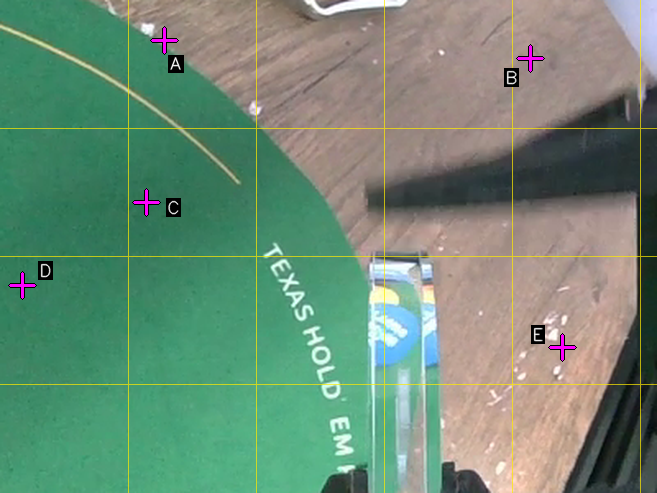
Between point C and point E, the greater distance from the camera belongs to point E.
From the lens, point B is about 54.0 cm away.
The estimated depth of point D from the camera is 27.5 cm.
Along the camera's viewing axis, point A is 35.4 cm out.
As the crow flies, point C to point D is 6.7 cm.
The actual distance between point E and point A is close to 32.4 cm.
